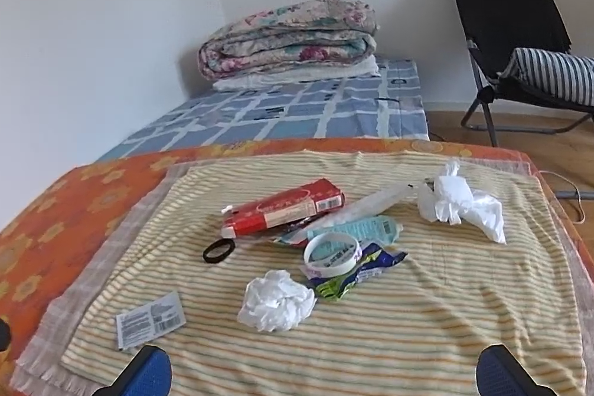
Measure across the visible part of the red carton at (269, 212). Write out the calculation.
True size ≈ 14.9 cm
Endpoints: (220, 228), (340, 191)
Apparent size = √((340 − 220)² + (228 − 191)²) = 126 px
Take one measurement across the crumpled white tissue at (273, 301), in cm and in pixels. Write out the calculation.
True size ≈ 6.1 cm
Endpoints: (246, 288), (306, 318)
Apparent size = √((306 − 246)² + (318 − 288)²) = 67 px
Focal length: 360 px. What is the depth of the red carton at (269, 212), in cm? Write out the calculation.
Depth = focal length × true size / apparent size = 360 × 14.9 / 126 = 42.6 cm
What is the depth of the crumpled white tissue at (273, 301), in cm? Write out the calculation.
Depth = focal length × true size / apparent size = 360 × 6.1 / 67 = 32.8 cm
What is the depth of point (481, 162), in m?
0.562
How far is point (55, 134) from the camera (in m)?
0.822
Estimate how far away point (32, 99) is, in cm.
71.1
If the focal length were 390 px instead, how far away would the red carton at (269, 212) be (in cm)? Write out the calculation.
Depth = focal length × true size / apparent size = 390 × 14.9 / 126 = 46.1 cm
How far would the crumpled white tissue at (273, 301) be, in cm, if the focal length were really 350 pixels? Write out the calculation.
Depth = focal length × true size / apparent size = 350 × 6.1 / 67 = 31.9 cm
